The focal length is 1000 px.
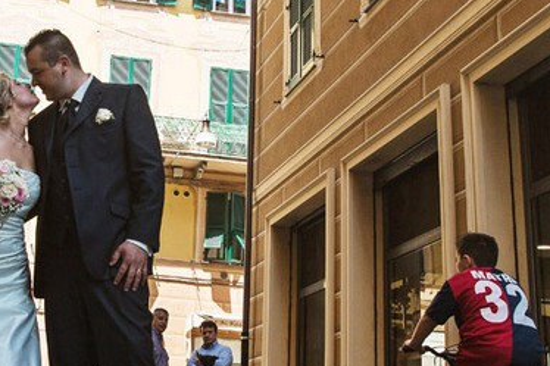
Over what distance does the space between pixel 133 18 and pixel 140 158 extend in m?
23.2

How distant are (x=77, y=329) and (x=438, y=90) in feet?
15.8

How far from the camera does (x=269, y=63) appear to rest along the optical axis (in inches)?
521

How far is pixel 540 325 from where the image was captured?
6885 millimetres

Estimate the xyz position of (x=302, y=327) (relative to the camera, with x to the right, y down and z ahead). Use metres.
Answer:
(0.31, 1.67, 11.59)

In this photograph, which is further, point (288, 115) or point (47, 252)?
point (288, 115)

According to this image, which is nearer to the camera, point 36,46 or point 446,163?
point 36,46

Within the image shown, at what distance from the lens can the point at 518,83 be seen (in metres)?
7.41

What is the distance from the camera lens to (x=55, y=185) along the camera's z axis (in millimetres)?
3970

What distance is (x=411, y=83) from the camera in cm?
871

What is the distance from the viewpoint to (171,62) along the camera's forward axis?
26.4m

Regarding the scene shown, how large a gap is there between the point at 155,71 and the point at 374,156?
17.5 metres

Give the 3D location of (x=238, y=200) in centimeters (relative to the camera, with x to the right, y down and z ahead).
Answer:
(-94, 46, 2591)

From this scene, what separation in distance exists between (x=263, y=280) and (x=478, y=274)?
23.6 feet

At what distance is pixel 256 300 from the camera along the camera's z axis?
41.3 ft

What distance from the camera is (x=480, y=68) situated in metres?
7.42

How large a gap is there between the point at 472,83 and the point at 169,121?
61.1ft

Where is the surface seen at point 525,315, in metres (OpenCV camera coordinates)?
(1.29, 0.68, 5.21)

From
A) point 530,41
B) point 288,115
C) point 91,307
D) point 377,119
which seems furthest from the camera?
point 288,115

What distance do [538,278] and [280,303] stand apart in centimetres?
522

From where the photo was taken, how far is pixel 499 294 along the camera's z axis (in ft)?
16.9

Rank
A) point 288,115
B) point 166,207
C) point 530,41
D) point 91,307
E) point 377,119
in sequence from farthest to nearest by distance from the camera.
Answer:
point 166,207
point 288,115
point 377,119
point 530,41
point 91,307

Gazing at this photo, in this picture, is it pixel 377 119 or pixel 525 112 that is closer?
pixel 525 112
